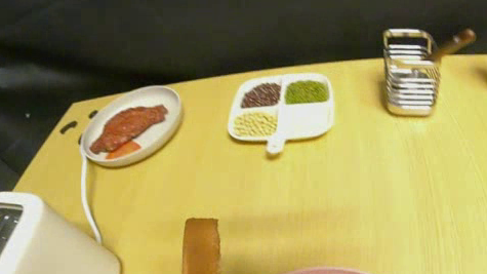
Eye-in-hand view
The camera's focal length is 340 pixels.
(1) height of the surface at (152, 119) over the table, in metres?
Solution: 0.015
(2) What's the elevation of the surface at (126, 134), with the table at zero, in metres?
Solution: 0.023
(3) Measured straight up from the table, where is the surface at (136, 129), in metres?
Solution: 0.018
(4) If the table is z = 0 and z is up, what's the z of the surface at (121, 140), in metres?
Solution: 0.020
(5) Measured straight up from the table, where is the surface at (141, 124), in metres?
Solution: 0.019
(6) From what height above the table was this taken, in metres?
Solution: 0.323
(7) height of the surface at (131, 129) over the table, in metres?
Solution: 0.023
